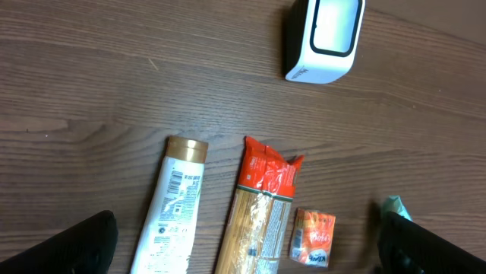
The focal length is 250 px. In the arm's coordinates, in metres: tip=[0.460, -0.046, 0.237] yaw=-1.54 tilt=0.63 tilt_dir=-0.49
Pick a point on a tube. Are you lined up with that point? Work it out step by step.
Tube: pixel (165, 242)
Spot straight below the gripper: (181, 180)
Error right in the image ≈ -0.015 m
Error up in the image ≈ -0.073 m
Image right, in the arm's axes = (cos(yaw), sin(yaw)) = (cos(-1.54), sin(-1.54)) = (0.031, -1.000)
Image up, in the arm's axes = (-sin(yaw), cos(yaw)) = (1.000, 0.031)
Move = error right · image right + error up · image up = -0.015 · (0.031, -1.000) + (-0.073) · (1.000, 0.031) = (-0.073, 0.013) m
Goal = tip + move = (0.460, -0.046) + (-0.073, 0.013) = (0.387, -0.033) m
Distance to move = √((-0.073)² + 0.013²) = 0.074 m
Lined up (within 0.02 m)? 0.074 ≥ 0.02, so no
